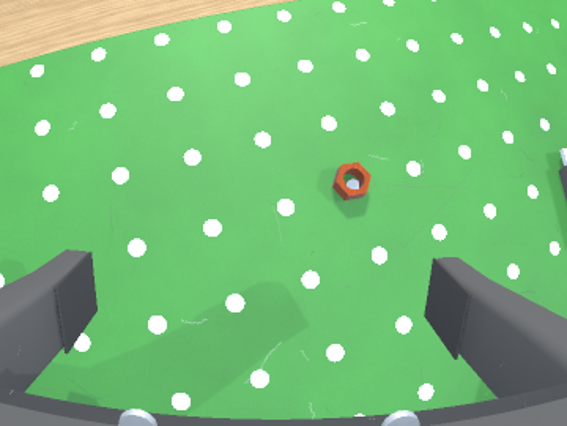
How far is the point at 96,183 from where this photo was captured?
0.530 ft

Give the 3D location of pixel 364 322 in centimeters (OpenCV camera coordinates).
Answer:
(3.0, 4.2, 16.5)

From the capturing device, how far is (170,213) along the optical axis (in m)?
0.16

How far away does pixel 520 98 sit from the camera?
0.673ft

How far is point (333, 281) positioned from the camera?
167 mm

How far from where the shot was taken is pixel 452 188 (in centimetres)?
18.5

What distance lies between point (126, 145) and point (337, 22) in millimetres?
113

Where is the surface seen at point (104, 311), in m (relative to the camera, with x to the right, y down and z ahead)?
(-0.063, 0.037, 0.151)

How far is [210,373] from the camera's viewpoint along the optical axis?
5.98 inches

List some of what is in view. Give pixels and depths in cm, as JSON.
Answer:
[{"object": "nut", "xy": [358, 174], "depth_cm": 17.6}]

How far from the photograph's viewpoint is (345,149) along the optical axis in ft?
0.60

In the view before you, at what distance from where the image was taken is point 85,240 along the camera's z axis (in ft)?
0.51
